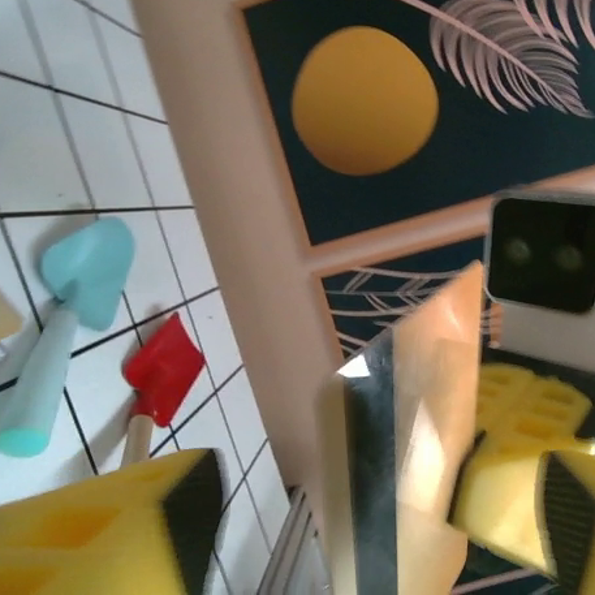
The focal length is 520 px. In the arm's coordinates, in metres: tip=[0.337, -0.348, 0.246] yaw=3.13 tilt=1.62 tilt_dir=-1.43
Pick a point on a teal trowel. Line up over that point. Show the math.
Teal trowel: pixel (65, 314)
Going straight down, the gripper lands at: (381, 473)
Error right in the picture ~ -0.006 m
Error up in the picture ~ 0.237 m
Picture right, in the arm's axes = (cos(yaw), sin(yaw)) = (cos(3.13), sin(3.13)) = (-1.000, 0.012)
Picture up, in the arm's axes = (-sin(yaw), cos(yaw)) = (-0.012, -1.000)
Move = error right * picture right + error up * picture up = -0.006 * (-1.000, 0.012) + 0.237 * (-0.012, -1.000) = (0.003, -0.237) m
Goal = tip + move = (0.337, -0.348) + (0.003, -0.237) = (0.340, -0.585) m
Length of the move = sqrt(0.003**2 + (-0.237)**2) = 0.237 m
Lined up before moving (within 0.02 m)? 0.237 >= 0.02, so no
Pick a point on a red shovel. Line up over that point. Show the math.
Red shovel: pixel (162, 373)
Going straight down, the gripper lands at: (381, 473)
Error right in the picture ~ 0.079 m, ignoring height (the point only appears left of the landing spot because of the viewpoint)
Error up in the picture ~ 0.313 m
Picture right, in the arm's axes = (cos(yaw), sin(yaw)) = (cos(3.13), sin(3.13)) = (-1.000, 0.012)
Picture up, in the arm's axes = (-sin(yaw), cos(yaw)) = (-0.012, -1.000)
Move = error right * picture right + error up * picture up = 0.079 * (-1.000, 0.012) + 0.313 * (-0.012, -1.000) = (-0.083, -0.312) m
Goal = tip + move = (0.337, -0.348) + (-0.083, -0.312) = (0.254, -0.660) m
Length of the move = sqrt((-0.083)**2 + (-0.312)**2) = 0.323 m
Lined up before moving (within 0.02 m)? 0.323 >= 0.02, so no
